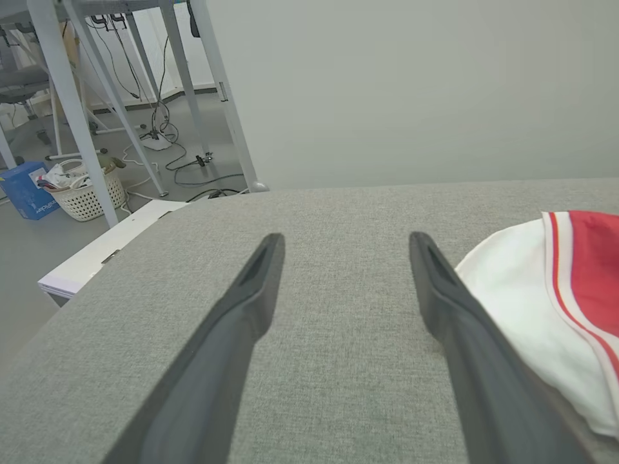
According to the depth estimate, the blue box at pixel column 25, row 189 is 1232mm from the camera.
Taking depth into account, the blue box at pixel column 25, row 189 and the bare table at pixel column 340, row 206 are 1433mm apart.
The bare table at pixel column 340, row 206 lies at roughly 343mm from the camera.
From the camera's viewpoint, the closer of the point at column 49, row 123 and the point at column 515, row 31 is the point at column 515, row 31.
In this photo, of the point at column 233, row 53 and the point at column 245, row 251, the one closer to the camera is the point at column 245, row 251.
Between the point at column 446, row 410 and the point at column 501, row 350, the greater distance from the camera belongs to the point at column 446, row 410.
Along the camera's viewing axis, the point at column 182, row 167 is 1514mm out.
